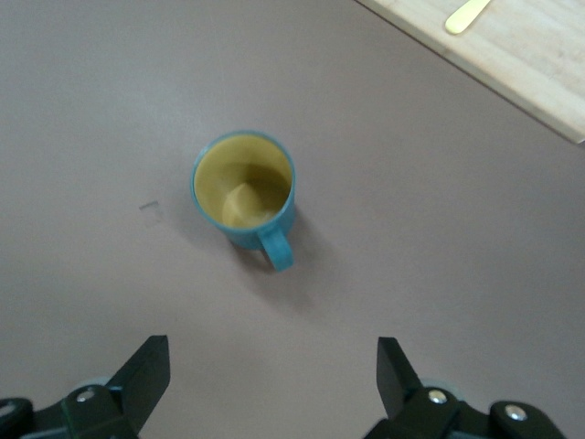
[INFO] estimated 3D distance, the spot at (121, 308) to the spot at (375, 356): 9.7 inches
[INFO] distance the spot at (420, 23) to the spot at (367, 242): 10.5 inches
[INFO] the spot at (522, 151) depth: 15.0 inches
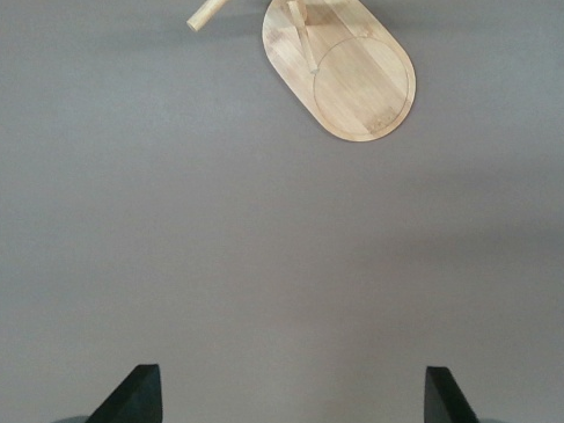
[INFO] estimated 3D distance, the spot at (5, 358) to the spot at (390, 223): 23.7 inches
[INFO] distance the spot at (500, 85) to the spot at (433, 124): 3.9 inches
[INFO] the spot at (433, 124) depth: 22.5 inches
